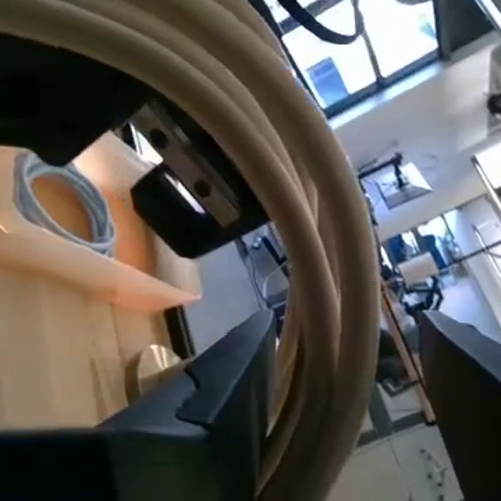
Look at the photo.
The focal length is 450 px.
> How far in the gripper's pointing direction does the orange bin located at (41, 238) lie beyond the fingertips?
255 mm.
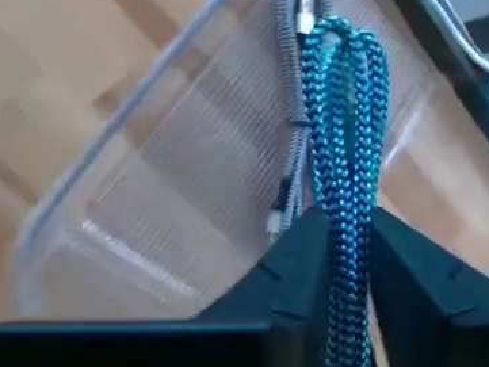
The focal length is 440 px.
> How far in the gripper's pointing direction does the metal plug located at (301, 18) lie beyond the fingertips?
161 mm.
